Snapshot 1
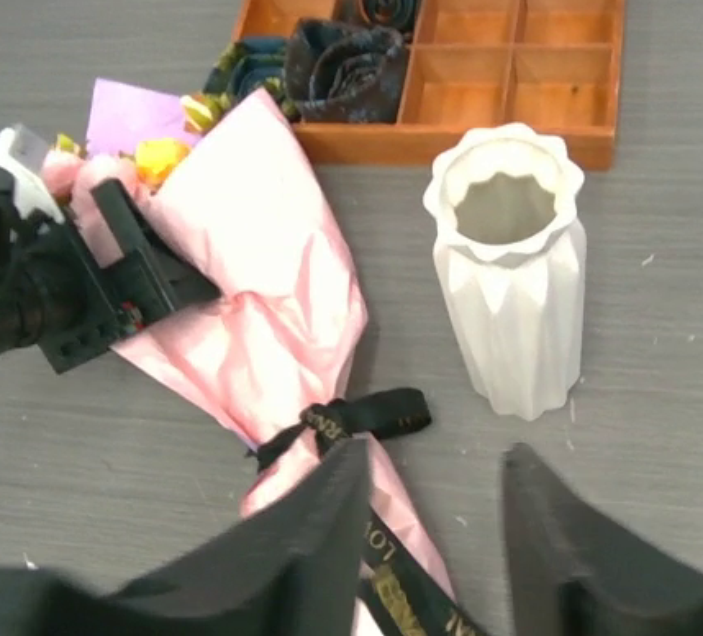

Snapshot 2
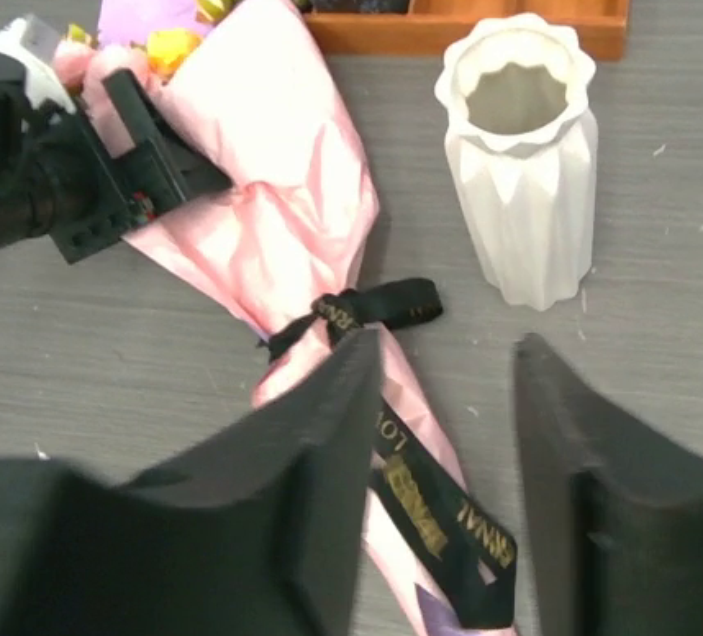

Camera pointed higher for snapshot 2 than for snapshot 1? no
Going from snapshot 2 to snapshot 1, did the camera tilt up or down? up
